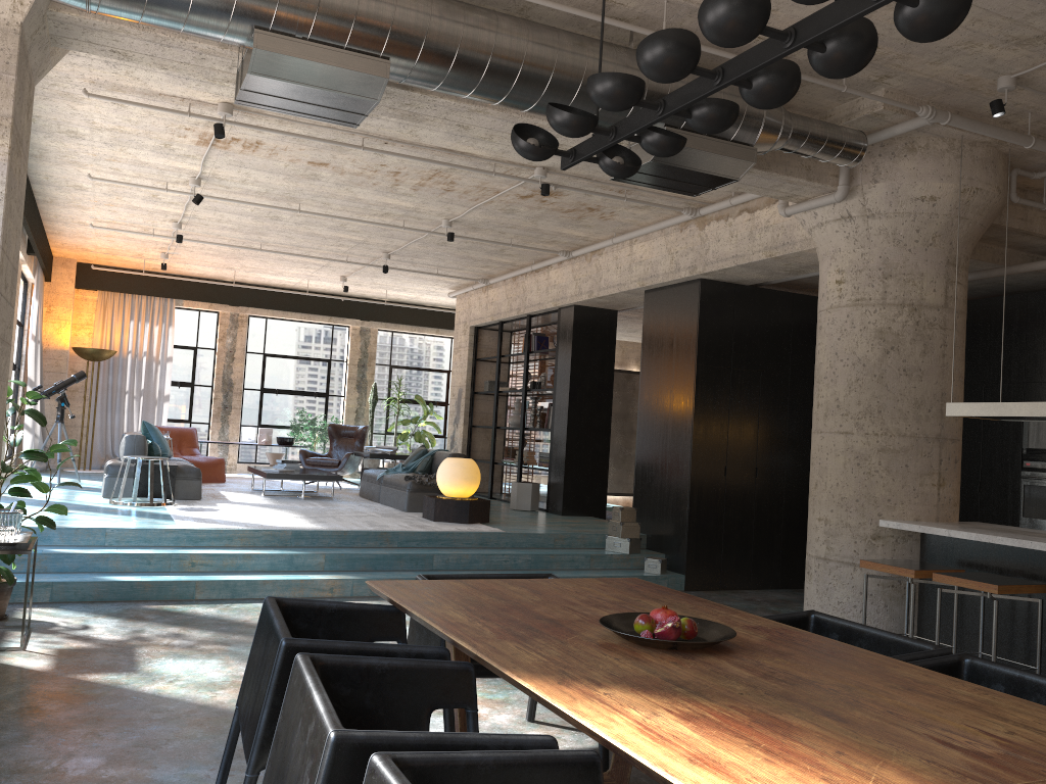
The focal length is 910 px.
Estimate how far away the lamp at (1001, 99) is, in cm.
562.5
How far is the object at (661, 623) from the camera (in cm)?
292.1
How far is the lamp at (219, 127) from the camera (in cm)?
660.4
